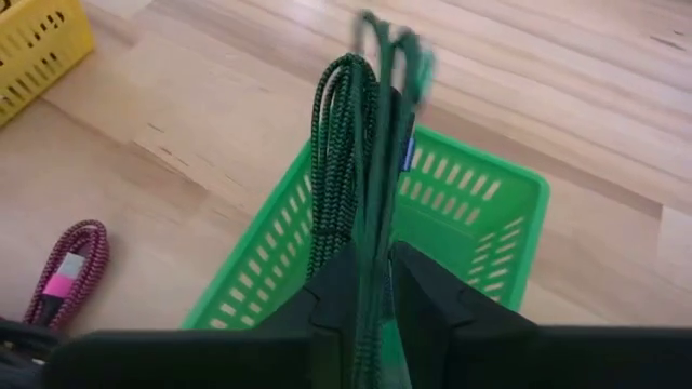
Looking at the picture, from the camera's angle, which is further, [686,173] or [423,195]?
[686,173]

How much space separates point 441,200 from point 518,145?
0.085 metres

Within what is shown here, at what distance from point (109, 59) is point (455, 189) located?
27.7 centimetres

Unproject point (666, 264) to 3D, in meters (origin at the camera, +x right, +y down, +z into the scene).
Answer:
(0.194, 0.040, 0.209)

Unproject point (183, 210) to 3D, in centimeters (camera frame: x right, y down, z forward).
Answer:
(-9.9, 0.8, 21.8)

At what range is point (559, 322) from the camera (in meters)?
0.192

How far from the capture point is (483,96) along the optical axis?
0.263m

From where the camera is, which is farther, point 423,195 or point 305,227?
point 423,195

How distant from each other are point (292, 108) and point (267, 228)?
125 millimetres

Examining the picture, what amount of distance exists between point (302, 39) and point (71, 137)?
0.599 ft

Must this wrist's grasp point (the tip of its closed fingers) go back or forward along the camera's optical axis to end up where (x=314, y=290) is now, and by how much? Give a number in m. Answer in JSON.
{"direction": "back", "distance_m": 0.037}

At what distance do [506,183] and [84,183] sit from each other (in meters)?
0.252

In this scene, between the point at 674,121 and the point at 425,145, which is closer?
the point at 425,145

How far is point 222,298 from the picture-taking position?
144mm

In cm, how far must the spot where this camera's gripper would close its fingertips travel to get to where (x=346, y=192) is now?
4.8

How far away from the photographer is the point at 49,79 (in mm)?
251

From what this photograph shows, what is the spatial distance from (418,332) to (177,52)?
287 millimetres

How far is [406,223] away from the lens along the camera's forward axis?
215 millimetres

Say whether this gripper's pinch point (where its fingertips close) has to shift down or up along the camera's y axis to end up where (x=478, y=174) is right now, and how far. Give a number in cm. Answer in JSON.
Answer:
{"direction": "up", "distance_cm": 3.0}

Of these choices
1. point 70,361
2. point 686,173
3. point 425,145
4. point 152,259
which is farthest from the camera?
point 686,173

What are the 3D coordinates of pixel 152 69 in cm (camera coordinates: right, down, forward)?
(-14.6, -9.8, 26.9)

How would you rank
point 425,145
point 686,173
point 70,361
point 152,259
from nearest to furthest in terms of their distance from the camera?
point 70,361, point 425,145, point 152,259, point 686,173

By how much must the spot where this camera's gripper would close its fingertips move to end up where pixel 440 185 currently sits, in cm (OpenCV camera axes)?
(4.4, -2.5, 8.8)

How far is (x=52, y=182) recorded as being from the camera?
22.4cm

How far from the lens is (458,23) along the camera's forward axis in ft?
0.980

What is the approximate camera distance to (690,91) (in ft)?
0.883

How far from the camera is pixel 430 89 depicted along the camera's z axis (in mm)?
266
